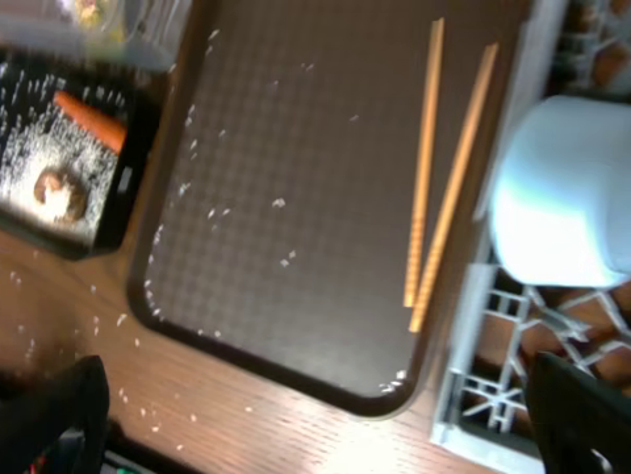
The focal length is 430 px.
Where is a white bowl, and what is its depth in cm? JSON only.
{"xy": [585, 184], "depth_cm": 21.1}
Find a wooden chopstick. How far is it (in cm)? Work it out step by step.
Position in the image: (487, 66)
Edges: (414, 333), (493, 43)
Span in the image = sqrt((493 - 414)**2 + (333 - 43)**2) = 301 px
True span ~ 24.2 cm
Distance = focal length * true span / span in the image = 430 * 24.2 / 301 = 34.6 cm
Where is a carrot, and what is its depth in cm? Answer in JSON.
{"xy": [104, 127], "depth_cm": 42.4}
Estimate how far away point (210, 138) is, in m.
0.415
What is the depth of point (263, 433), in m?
0.382
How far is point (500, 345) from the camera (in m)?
0.324
